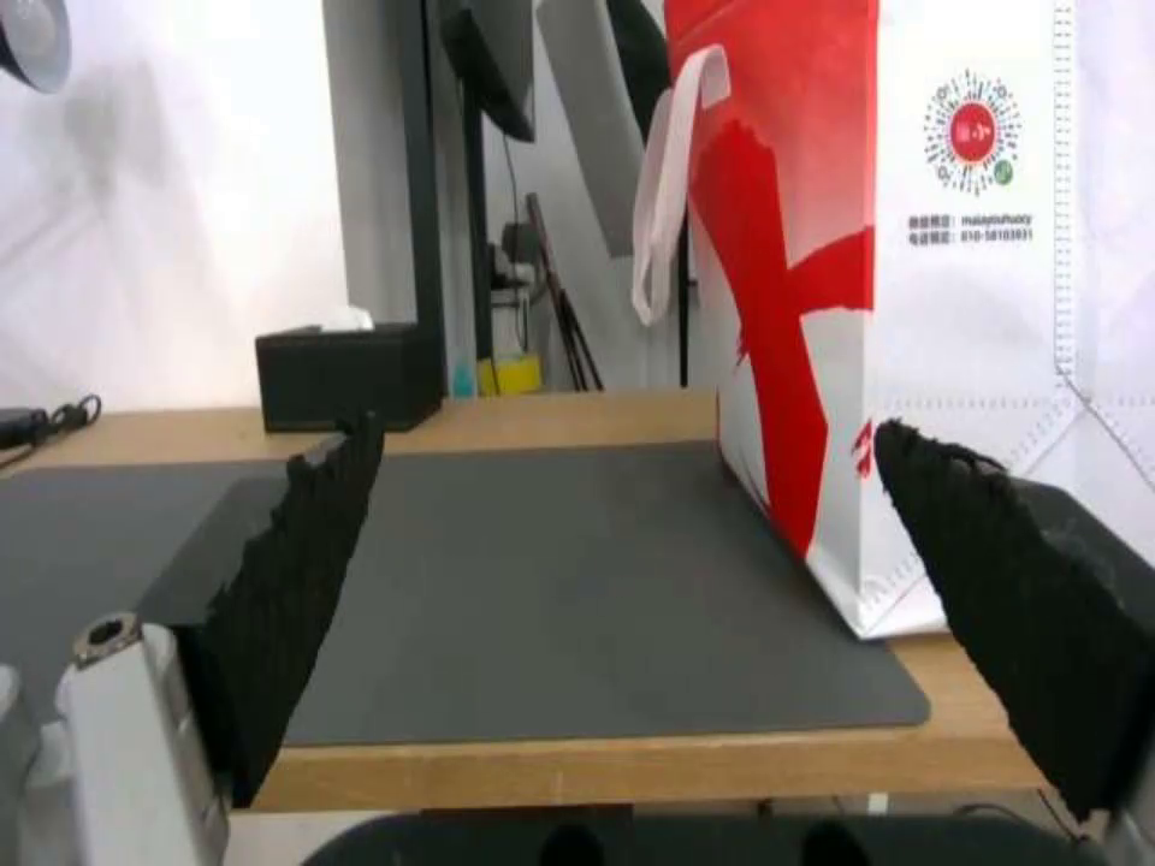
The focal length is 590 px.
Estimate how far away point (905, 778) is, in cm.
25.6
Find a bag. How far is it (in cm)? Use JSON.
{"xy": [868, 152], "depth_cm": 28.1}
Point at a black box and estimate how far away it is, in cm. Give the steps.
Pixel: (323, 380)
Edge pixels: (260, 383), (443, 375)
Apparent span = sqrt((443 - 260)^2 + (383 - 375)^2) = 183 px
True span ≈ 22.4 cm
Distance = focal length * true span / apparent span = 590 * 22.4 / 183 = 72.2 cm
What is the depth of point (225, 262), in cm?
87.4
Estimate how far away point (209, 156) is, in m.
0.850
